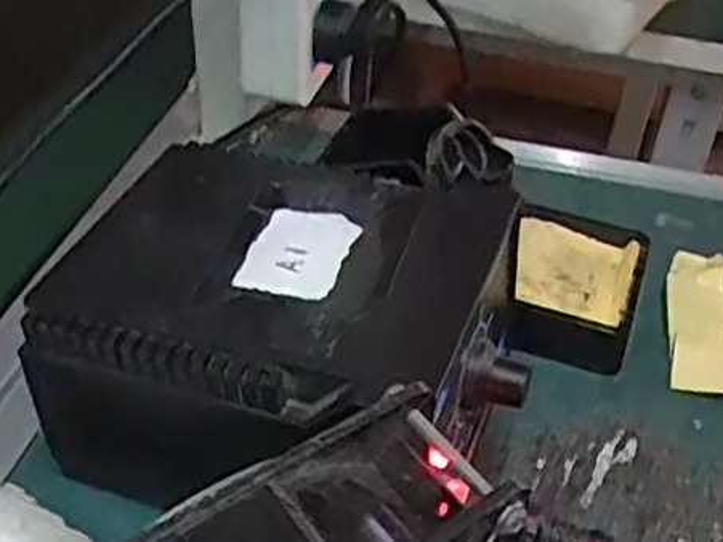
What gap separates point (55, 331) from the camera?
0.291 meters

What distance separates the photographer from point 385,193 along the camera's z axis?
12.97 inches

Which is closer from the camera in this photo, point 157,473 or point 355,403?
point 355,403

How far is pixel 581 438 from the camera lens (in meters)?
0.361

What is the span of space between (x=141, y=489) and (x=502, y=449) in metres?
0.135

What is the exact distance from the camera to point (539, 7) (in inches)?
23.09

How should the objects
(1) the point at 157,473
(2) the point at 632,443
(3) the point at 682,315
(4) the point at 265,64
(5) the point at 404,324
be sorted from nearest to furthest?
(5) the point at 404,324 < (1) the point at 157,473 < (2) the point at 632,443 < (3) the point at 682,315 < (4) the point at 265,64

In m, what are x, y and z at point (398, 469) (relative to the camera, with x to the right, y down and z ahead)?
(0.009, 0.048, 0.224)

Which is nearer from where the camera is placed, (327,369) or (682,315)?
(327,369)

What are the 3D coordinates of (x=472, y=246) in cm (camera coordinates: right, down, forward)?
(3.7, -0.8, 31.0)

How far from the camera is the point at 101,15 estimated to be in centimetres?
68.2

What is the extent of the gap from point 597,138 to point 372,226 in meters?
0.510

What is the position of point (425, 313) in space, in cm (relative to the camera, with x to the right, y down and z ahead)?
(2.0, 1.3, 28.9)

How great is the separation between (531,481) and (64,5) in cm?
51.6

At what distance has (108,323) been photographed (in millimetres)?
289

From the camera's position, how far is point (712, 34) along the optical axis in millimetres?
624

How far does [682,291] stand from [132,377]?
24.3 centimetres

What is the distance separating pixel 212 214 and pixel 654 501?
193 mm

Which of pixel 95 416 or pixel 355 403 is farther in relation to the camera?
pixel 95 416

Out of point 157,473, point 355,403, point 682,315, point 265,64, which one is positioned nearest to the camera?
point 355,403

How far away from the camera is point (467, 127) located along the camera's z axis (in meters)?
0.386

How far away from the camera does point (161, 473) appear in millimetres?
319

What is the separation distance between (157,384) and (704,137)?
560 mm
